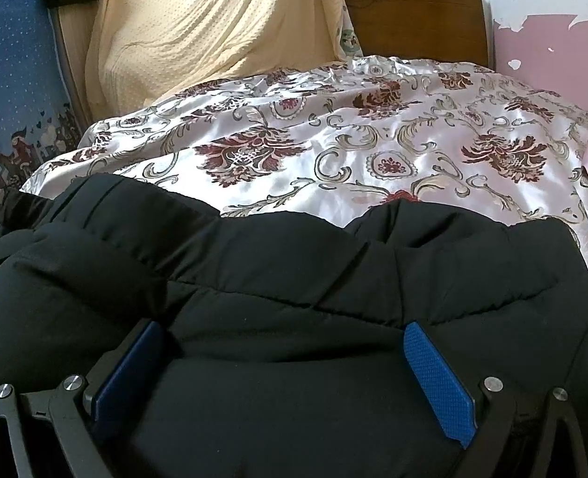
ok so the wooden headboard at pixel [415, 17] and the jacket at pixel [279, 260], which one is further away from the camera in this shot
the wooden headboard
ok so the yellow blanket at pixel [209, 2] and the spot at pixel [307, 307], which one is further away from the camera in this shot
the yellow blanket at pixel [209, 2]
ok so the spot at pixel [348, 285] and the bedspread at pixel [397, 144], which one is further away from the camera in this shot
the bedspread at pixel [397, 144]
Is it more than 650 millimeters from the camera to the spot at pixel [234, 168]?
no
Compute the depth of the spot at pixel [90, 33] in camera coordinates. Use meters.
approx. 0.865 meters
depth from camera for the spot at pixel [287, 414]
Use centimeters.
approx. 8.2 centimeters
